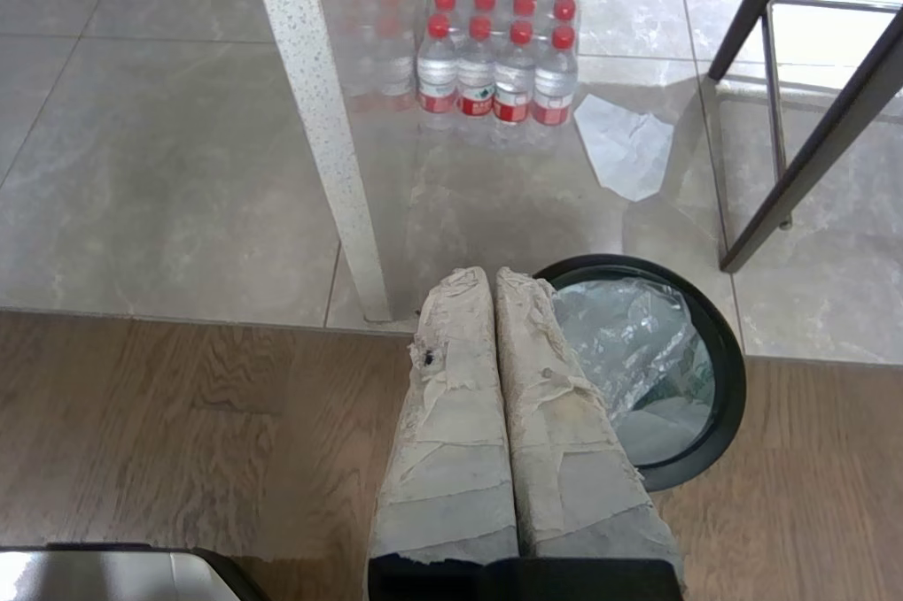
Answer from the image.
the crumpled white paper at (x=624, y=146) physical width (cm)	16
